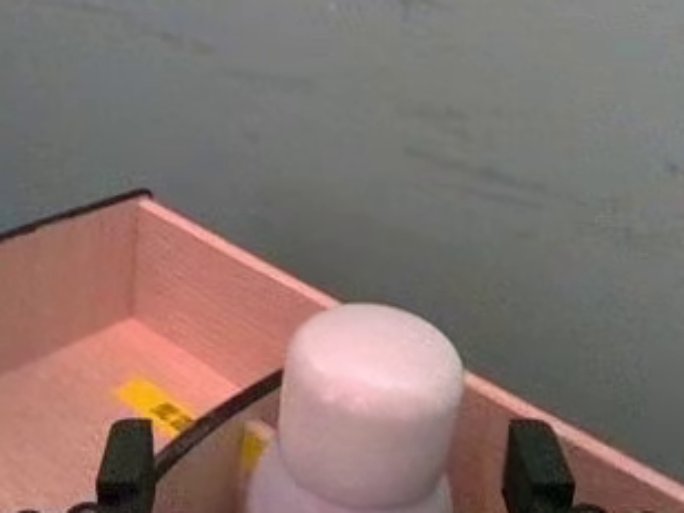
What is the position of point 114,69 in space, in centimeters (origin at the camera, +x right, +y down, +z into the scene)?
(-11.3, -9.2, 42.1)

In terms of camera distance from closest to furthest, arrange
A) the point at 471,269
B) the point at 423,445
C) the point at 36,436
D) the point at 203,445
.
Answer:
the point at 423,445 → the point at 203,445 → the point at 36,436 → the point at 471,269

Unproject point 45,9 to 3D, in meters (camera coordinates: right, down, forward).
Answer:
(-0.152, -0.126, 0.430)

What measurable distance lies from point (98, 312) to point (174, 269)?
3.7 centimetres

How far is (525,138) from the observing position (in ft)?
1.077

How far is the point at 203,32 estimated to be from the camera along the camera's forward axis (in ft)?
1.262

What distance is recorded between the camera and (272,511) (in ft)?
0.594

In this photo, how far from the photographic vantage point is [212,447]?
24.1 centimetres

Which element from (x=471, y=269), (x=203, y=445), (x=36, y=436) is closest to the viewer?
(x=203, y=445)

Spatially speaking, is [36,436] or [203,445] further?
[36,436]

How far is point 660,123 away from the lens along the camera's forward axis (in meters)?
0.302

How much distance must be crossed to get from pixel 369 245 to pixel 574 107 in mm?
110

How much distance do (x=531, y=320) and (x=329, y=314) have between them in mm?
189

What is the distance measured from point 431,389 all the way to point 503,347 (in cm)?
20.8

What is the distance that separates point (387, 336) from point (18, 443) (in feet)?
0.550

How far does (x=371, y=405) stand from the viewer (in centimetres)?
16.3

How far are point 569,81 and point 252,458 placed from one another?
0.558 ft

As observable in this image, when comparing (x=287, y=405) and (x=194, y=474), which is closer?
(x=287, y=405)

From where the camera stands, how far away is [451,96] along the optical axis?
0.336 meters

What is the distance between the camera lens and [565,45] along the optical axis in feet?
1.006

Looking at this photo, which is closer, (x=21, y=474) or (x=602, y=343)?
(x=21, y=474)

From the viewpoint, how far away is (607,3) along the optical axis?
0.294 meters

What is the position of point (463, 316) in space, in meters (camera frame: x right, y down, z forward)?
(0.050, 0.024, 0.372)
